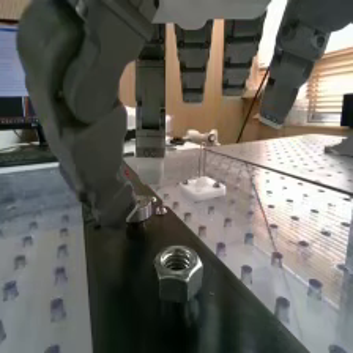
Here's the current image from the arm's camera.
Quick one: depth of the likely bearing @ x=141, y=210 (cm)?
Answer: Approximately 14.0 cm.
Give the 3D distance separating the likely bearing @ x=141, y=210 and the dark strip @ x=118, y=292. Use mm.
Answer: roughly 46 mm
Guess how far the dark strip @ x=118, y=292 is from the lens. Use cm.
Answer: Maybe 10.1 cm.
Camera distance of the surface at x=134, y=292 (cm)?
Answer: That's 10.0 cm.
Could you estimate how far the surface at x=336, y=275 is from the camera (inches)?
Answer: About 4.6 in.
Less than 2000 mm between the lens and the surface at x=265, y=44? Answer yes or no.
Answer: No.
